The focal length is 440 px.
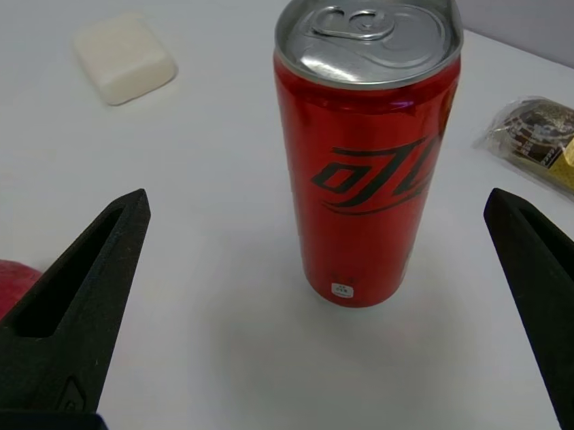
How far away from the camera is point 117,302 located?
95 mm

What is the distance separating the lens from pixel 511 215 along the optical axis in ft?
0.350

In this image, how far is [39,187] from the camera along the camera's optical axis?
305 millimetres

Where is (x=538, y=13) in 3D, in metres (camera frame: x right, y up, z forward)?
(0.180, 0.145, 0.321)

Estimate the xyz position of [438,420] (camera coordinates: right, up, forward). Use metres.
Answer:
(0.069, -0.095, 0.201)

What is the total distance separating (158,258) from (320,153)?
16.0 centimetres

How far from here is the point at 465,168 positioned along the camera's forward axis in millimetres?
287

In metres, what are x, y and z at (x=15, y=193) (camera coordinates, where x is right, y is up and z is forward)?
(-0.190, 0.015, 0.303)

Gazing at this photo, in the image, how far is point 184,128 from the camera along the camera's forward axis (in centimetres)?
32.8

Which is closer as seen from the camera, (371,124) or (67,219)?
(371,124)

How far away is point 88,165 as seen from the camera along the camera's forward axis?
1.029ft

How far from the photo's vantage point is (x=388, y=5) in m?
0.128

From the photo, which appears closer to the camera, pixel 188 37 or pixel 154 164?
pixel 154 164

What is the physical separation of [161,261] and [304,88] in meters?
0.174

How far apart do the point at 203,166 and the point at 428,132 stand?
199mm

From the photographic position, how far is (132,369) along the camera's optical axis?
22.6 centimetres

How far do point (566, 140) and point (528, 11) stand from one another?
0.125 metres

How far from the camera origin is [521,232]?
0.101 metres

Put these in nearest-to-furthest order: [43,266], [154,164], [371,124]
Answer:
1. [371,124]
2. [43,266]
3. [154,164]

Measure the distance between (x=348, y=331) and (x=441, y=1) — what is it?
160 mm

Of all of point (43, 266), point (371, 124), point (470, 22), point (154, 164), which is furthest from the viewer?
point (470, 22)

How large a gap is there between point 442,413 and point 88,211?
0.787 ft

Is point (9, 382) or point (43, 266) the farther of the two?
point (43, 266)
